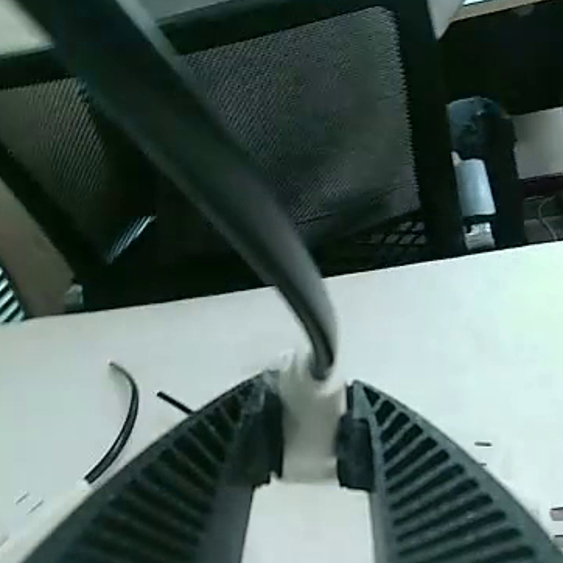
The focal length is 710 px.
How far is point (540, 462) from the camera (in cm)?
29.9
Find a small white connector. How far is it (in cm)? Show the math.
Pixel: (313, 403)
Edges: (283, 417), (339, 417)
Size in the image = 339 − 283 = 56 px
Real size ≈ 1.0 cm
Distance = focal length × real size / size in the image = 710 × 1.0 / 56 = 12.7 cm
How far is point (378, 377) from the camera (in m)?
0.372
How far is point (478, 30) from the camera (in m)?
1.327
